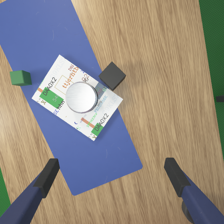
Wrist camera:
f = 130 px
Out of point 117,211 and the cube seen at 20,78, the one further from the camera is point 117,211.
The camera sees the can seen at 81,97 at a depth of 13.2 in.
The book seen at 57,104 lies at roughly 14.6 in from the camera.
Along the optical axis, point 2,66 is offset behind the block seen at 112,76 by 2.2 in.
Straight-line distance, the cube seen at 20,78 to the book seen at 57,104: 4.6 in.
From the viewpoint of this photo, point 6,95 is 15.3 in away.
The distance separating the can seen at 81,97 and the block seen at 112,76 is roughly 3.8 in.
Point 110,143 sits 15.4 in from the camera.
